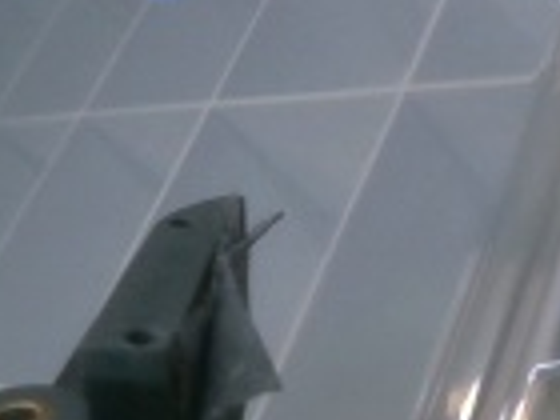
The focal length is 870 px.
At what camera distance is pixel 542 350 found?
81 millimetres

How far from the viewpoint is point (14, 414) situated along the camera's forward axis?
0.239ft

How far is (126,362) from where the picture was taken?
0.238 feet

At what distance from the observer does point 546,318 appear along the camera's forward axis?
8.1 cm

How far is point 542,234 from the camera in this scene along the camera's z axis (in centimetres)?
8.5

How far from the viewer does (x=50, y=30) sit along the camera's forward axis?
30.1cm
